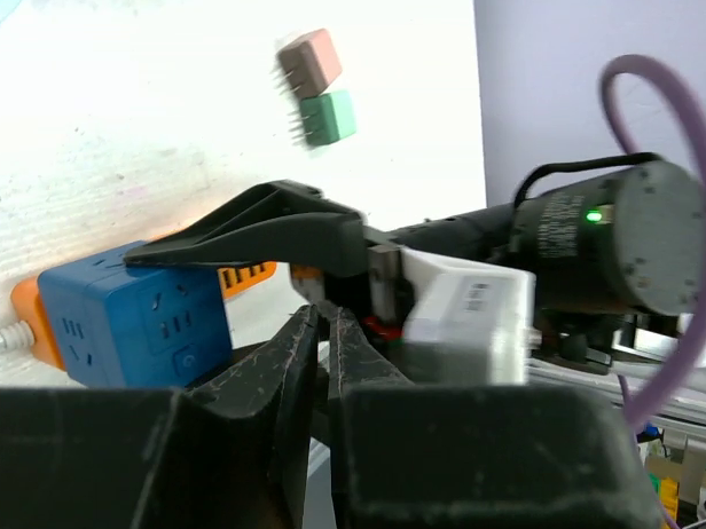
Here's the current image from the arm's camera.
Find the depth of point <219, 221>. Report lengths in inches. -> 8.7 in
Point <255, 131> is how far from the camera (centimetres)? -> 35.1 cm
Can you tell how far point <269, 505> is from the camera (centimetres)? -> 7.7 cm
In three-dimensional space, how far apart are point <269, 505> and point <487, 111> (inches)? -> 30.0 in
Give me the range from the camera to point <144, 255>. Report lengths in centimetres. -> 19.6 cm
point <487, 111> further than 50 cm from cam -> Yes
